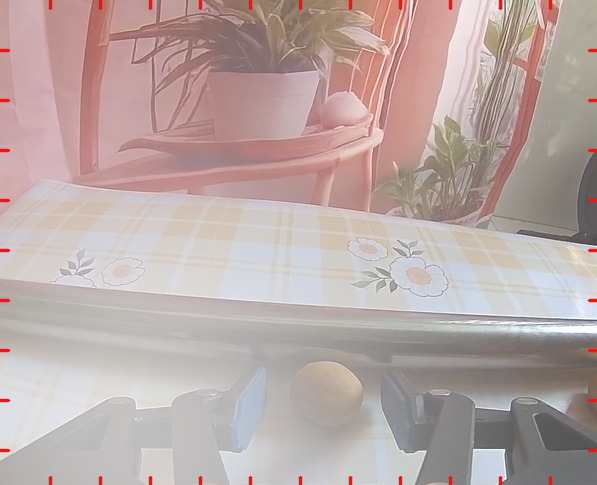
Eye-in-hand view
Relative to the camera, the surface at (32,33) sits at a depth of 26.2 cm.
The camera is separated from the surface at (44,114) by 31.1 cm.
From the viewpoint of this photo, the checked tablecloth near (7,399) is 13.8 cm away.
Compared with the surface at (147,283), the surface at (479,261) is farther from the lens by 5.4 cm.
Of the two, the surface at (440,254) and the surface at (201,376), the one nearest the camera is the surface at (201,376).
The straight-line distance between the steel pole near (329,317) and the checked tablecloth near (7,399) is 15.6 cm.
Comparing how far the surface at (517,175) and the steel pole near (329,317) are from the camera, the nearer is the steel pole near (329,317).
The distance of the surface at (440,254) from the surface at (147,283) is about 19.2 cm.
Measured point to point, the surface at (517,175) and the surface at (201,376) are 138.6 cm apart.
